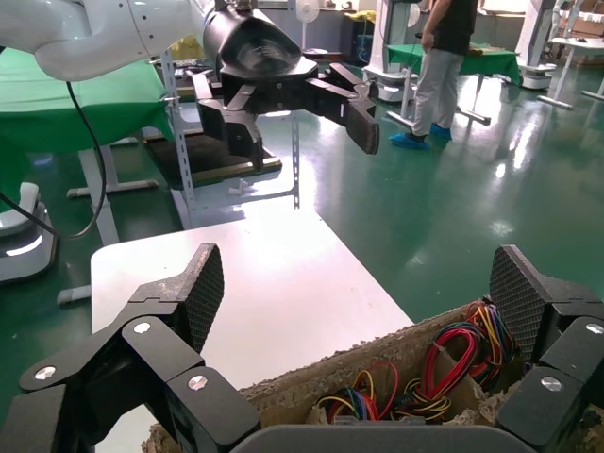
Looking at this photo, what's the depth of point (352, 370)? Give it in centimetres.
41.1
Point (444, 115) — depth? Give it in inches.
116.9
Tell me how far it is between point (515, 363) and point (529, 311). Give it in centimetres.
37.0
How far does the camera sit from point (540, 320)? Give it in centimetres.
10.6
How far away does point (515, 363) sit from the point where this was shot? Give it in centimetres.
42.0
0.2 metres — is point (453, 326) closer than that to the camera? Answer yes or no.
no
